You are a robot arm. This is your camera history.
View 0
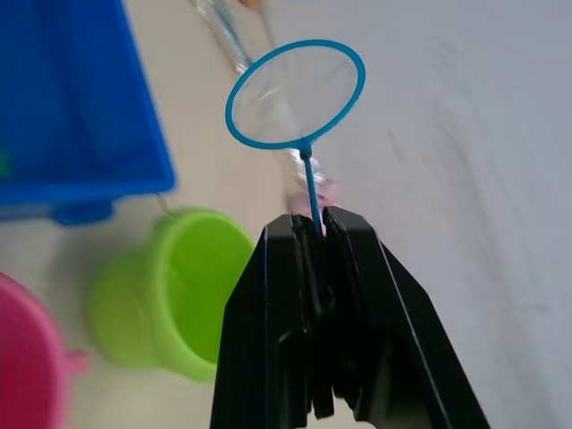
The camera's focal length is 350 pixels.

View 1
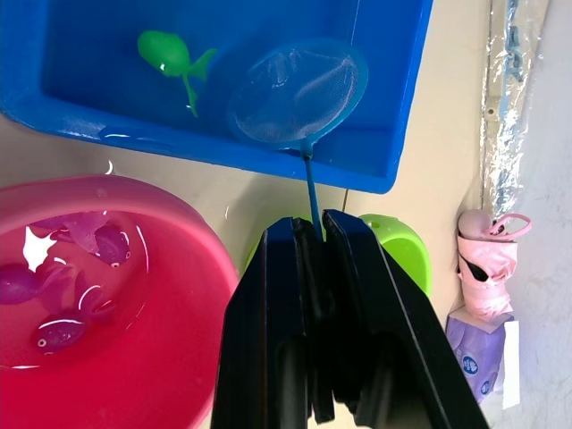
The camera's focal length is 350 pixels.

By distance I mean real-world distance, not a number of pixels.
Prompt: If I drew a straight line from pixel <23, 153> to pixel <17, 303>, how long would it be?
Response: approximately 6.7 cm

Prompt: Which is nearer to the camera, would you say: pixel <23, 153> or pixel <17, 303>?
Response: pixel <23, 153>

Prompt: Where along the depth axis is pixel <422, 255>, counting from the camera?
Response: approximately 25.2 cm

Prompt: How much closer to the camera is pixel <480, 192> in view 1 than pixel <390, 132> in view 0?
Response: 17.8 cm

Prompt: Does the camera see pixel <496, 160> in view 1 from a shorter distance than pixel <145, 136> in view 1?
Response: no

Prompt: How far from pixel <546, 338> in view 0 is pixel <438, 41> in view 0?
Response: approximately 47.9 cm

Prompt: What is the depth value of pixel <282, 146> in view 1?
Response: approximately 16.5 cm

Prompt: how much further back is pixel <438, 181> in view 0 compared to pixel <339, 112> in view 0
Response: approximately 40.7 cm

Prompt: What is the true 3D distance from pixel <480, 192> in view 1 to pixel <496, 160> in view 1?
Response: approximately 4.7 cm

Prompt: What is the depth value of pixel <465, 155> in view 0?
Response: approximately 54.2 cm

